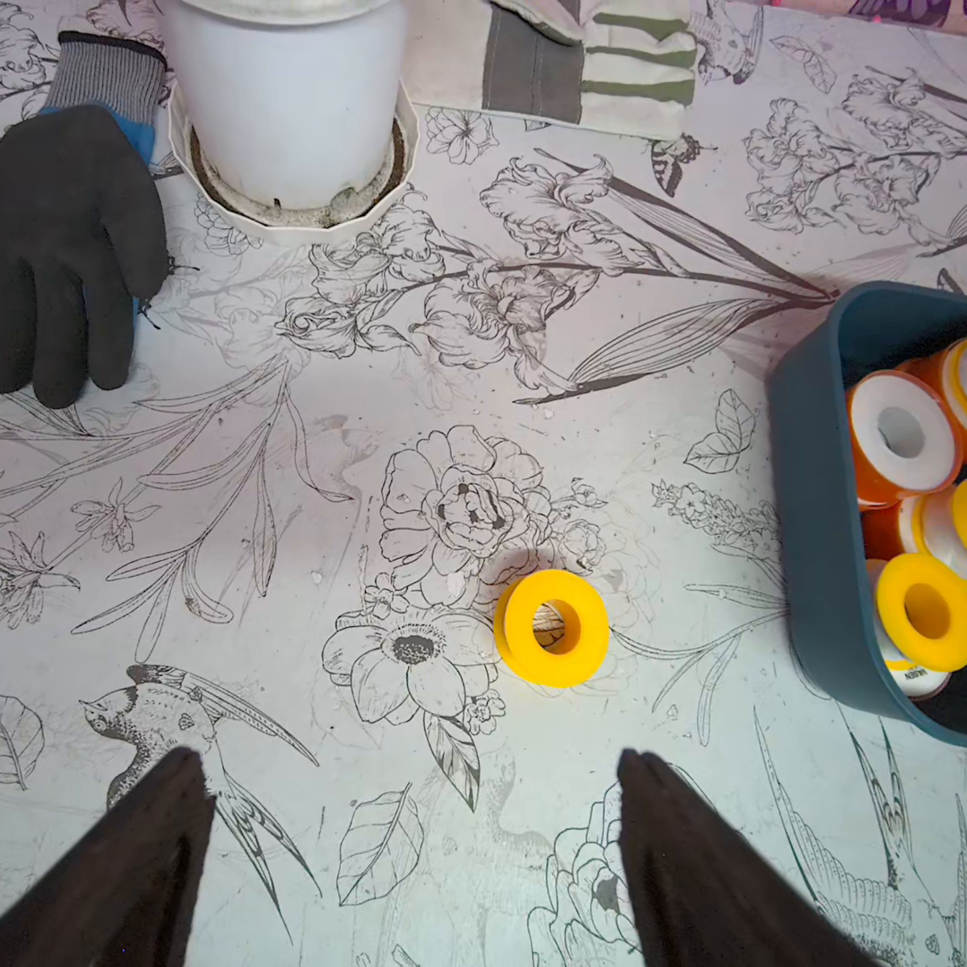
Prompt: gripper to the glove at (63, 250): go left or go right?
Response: left

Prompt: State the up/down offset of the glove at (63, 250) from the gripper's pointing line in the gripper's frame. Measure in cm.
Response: up by 5.4

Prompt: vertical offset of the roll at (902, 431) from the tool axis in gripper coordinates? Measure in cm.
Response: down by 3.7

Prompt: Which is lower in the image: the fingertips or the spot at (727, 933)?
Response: the spot at (727, 933)

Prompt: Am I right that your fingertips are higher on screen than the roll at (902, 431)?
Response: no

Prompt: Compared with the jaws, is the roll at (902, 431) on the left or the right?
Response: right

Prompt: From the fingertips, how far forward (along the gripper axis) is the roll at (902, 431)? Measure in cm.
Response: 23.7

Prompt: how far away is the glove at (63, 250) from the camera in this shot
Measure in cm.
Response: 31.7

